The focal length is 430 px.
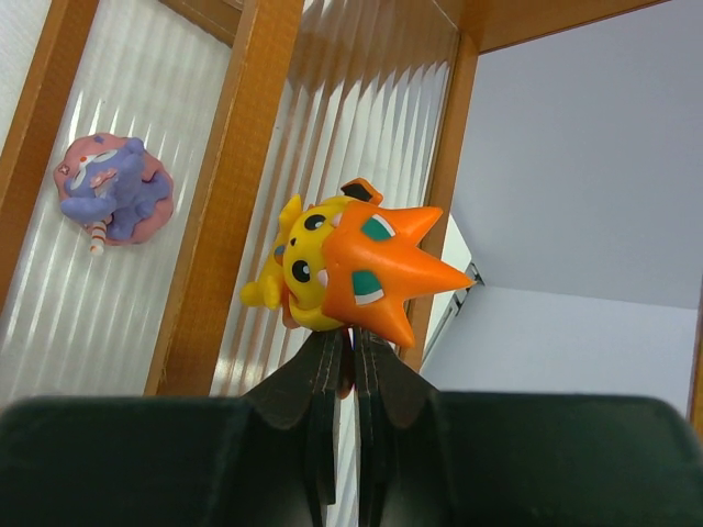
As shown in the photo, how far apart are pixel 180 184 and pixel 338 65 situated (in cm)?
15.3

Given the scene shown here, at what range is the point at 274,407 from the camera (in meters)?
0.077

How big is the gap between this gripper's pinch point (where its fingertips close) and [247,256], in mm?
42

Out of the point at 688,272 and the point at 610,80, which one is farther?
the point at 688,272

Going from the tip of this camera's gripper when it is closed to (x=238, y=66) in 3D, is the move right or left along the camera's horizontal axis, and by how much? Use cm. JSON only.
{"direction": "left", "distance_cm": 3.6}

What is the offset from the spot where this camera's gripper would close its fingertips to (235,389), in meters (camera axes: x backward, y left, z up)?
(-0.011, 0.039, -0.028)

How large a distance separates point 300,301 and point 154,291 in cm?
19.9

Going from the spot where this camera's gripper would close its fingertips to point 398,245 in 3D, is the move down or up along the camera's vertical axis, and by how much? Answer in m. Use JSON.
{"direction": "up", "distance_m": 0.023}

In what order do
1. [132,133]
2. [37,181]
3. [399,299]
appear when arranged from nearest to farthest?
[399,299] → [37,181] → [132,133]

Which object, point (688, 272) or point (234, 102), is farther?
point (688, 272)

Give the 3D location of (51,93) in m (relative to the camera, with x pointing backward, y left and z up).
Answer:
(-0.223, 0.155, 0.088)

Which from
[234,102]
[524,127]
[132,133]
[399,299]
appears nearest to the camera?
[399,299]

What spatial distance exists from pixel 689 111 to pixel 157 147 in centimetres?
39.0

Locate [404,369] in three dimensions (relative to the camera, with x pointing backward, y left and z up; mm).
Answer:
(-100, -13, -25)

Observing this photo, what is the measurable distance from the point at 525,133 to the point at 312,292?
1.253 ft

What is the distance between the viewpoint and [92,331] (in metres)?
0.260

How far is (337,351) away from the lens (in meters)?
0.114

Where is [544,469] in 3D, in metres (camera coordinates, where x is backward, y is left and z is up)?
(-0.029, -0.013, -0.014)

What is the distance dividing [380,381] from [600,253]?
1.557ft

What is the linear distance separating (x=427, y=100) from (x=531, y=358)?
1.311ft

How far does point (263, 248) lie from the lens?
0.165 m

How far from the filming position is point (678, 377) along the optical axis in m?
0.429

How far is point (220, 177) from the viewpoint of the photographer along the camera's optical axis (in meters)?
0.147

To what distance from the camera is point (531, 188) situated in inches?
18.44

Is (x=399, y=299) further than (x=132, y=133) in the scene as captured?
No

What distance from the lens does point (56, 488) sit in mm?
28

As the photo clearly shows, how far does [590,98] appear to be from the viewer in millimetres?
363
